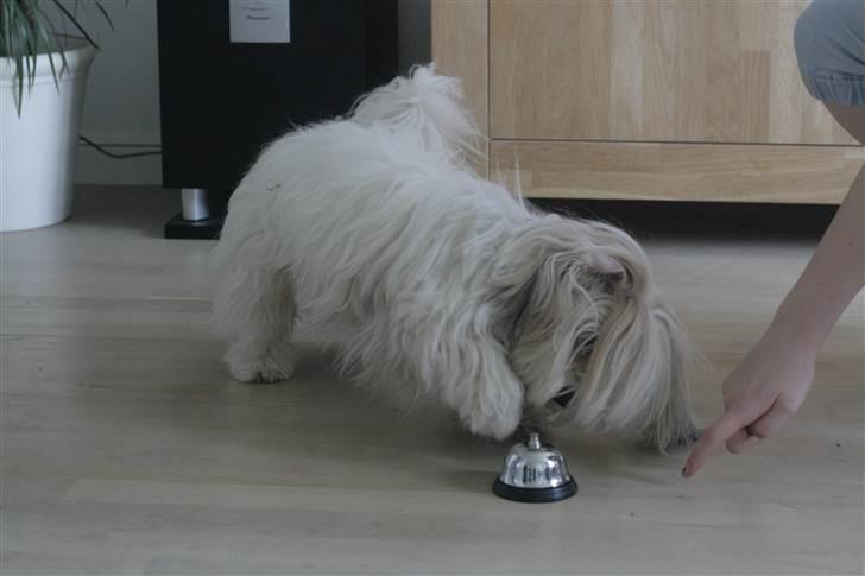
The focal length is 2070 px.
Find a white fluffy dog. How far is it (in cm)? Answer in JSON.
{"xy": [442, 277], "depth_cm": 209.0}
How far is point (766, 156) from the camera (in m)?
2.967
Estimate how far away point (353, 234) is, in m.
2.168
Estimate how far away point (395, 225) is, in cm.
214.9
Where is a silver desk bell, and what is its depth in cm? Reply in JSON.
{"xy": [535, 474], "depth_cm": 207.8}
